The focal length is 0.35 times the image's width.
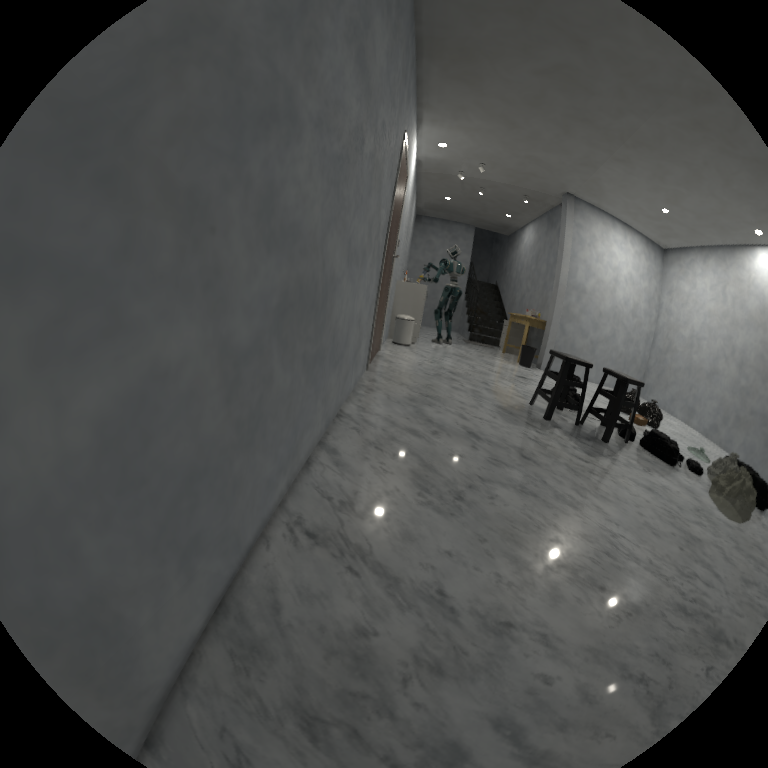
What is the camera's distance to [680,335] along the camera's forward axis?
2.482m

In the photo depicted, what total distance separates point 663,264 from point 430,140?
464.4 centimetres

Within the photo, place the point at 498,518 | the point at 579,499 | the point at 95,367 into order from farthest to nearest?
the point at 579,499 → the point at 498,518 → the point at 95,367

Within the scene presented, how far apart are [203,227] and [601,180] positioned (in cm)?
433.7

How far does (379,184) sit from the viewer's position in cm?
119.4

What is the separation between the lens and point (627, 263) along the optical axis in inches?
114.34

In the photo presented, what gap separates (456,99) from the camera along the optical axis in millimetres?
1583

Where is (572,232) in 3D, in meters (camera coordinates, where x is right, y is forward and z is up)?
(2.825, 2.936, 2.270)

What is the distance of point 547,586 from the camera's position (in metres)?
0.487

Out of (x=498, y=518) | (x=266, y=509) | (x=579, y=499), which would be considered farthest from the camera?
(x=579, y=499)

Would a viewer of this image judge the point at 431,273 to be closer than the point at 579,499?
No

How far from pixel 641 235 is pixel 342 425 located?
18.447 ft

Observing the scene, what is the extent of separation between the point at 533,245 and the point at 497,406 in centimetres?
449.4

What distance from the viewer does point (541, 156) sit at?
2.147 metres

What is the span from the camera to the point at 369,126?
2.422 ft

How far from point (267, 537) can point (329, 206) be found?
91.3 cm

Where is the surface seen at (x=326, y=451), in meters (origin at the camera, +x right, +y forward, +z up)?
(-0.221, 1.007, -0.259)

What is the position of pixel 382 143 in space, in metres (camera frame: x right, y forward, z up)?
(-0.008, 1.006, 1.229)

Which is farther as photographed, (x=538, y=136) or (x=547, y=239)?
(x=547, y=239)

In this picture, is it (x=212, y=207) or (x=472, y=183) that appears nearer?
(x=212, y=207)

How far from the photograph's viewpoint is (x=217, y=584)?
36.5cm

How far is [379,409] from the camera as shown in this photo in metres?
1.465

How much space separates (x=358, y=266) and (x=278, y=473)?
0.956 m
